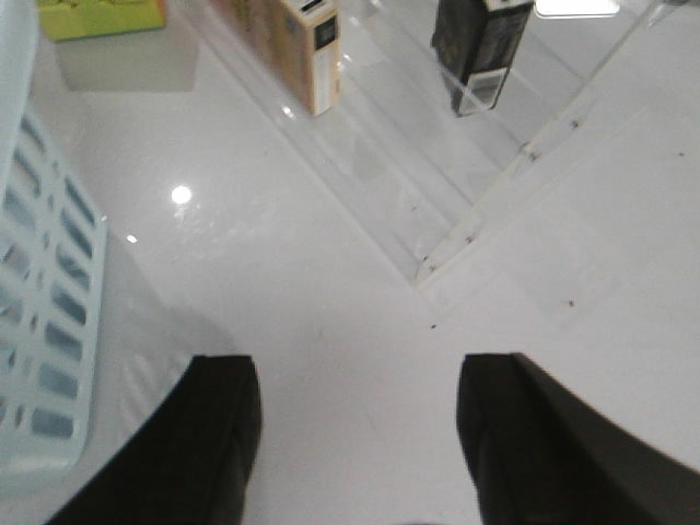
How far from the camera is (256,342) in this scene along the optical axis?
0.331 meters

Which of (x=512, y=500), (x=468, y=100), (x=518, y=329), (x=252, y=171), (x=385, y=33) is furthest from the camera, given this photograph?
(x=385, y=33)

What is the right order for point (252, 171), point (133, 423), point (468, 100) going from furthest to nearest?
point (252, 171)
point (133, 423)
point (468, 100)

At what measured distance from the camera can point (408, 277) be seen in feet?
1.143

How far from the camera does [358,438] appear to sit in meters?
0.312

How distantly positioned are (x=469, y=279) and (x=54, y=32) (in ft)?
1.174

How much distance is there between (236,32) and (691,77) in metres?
0.350

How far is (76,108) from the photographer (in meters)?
0.395

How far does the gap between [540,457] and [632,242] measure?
320mm

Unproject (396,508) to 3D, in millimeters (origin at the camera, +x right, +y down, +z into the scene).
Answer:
(28, 142, 299)

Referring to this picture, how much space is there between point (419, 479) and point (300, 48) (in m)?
0.265

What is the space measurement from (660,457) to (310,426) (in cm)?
25.7

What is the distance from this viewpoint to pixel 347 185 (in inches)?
14.72

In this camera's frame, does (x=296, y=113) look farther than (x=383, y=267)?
Yes

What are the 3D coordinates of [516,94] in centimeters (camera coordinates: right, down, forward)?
(12.8, -11.6, 40.6)

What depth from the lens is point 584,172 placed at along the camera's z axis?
1.247 ft

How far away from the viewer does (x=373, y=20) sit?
43.1cm

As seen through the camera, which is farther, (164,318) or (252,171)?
(252,171)

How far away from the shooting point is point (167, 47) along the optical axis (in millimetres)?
419

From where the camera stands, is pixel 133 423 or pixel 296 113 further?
pixel 296 113

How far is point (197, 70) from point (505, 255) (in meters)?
0.264

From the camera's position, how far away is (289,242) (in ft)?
1.172

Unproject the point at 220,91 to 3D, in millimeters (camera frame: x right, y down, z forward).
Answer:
(-94, -118, 404)
